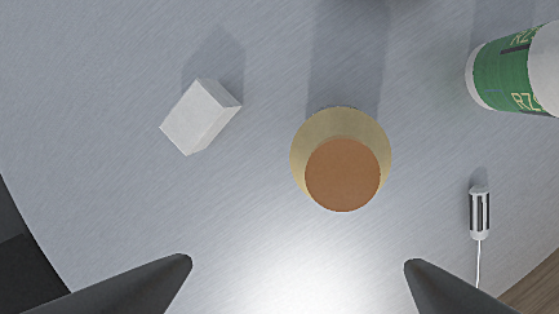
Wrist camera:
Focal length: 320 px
the bottle @ (340, 159) range from camera (metres)	0.12
more distant: the spot at pixel (27, 111) or the screwdriver @ (479, 219)	spot at pixel (27, 111)
the spot at pixel (511, 231) camera depth (metres)	0.22
spatial distance the bottle @ (340, 159) to the spot at pixel (125, 75) (metres)	0.22
foreground pick, the spot at pixel (214, 147) vs the block @ (199, 115)	block @ (199, 115)
distance from camera to the spot at pixel (87, 56) (metres)	0.26
depth of the spot at pixel (548, 74) (metres)	0.11
